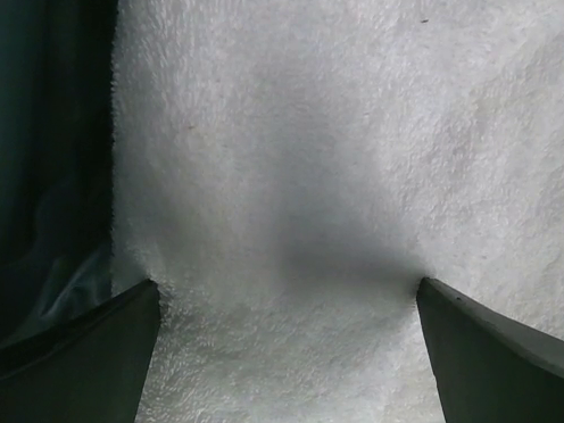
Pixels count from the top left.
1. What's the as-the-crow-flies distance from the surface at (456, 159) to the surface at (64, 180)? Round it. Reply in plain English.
Close to 11 cm.
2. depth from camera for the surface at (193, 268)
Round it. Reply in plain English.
Its depth is about 13 cm.
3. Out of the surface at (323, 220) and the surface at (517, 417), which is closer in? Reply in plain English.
The surface at (517, 417) sits closer.
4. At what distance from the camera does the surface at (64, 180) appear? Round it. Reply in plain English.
Roughly 13 cm from the viewpoint.
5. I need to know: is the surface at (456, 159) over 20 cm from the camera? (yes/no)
no
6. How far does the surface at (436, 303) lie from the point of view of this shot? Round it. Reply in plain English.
Looks like 13 cm.
